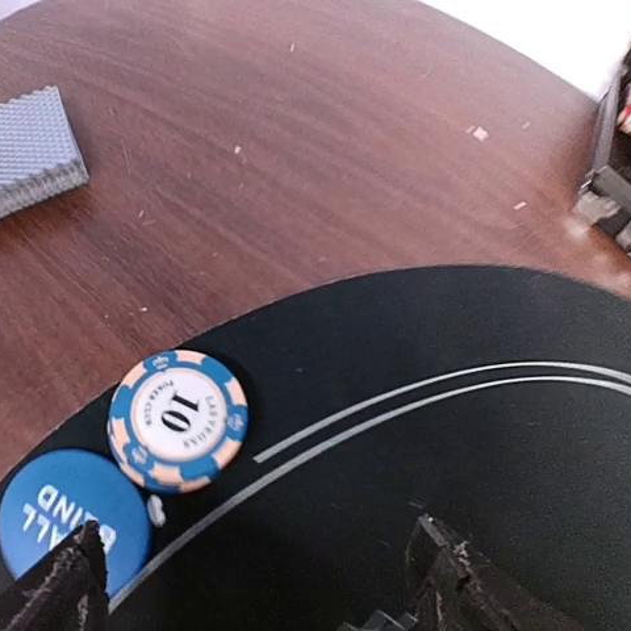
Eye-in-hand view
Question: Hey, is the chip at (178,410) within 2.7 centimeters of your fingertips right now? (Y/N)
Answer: N

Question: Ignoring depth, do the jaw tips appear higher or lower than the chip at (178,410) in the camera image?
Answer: lower

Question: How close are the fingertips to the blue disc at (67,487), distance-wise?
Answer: 6.4 centimeters

